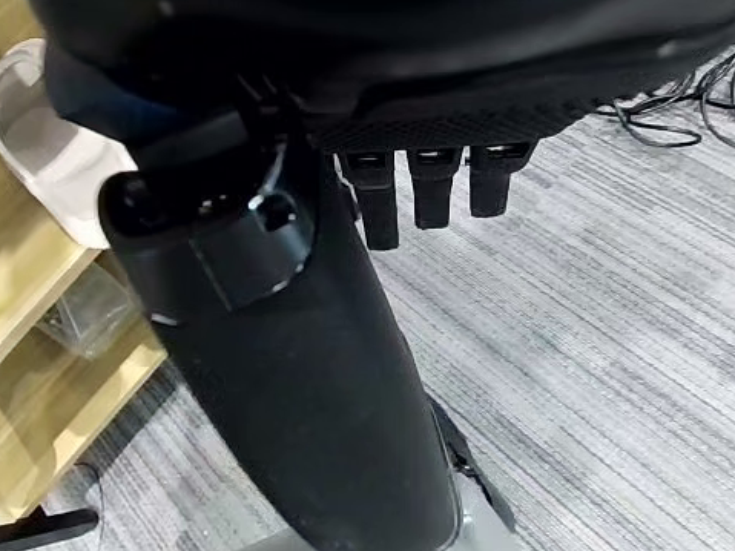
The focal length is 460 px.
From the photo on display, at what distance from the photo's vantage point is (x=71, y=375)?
1.801ft

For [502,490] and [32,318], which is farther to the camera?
[502,490]

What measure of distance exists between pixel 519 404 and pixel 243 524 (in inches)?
13.67

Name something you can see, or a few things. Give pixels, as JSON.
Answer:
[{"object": "floor", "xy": [649, 335]}]

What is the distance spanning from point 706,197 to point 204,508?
0.69 metres

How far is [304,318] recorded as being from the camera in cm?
6.3

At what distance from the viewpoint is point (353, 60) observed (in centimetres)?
4.6

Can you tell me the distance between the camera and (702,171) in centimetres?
53.1

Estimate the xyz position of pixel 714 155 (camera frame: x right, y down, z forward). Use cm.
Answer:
(40.2, -13.9, 53.1)

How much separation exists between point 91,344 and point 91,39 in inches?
22.92

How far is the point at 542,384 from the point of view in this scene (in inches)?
20.39

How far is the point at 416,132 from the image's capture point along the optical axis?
2.35 inches

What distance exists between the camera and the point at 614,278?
0.53 metres

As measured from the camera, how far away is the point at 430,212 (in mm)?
177

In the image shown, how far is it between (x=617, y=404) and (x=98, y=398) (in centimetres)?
57.3

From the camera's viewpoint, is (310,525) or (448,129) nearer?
(448,129)

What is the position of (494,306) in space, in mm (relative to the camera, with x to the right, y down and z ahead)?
(153, 36, 557)

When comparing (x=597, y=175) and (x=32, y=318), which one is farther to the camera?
(x=597, y=175)
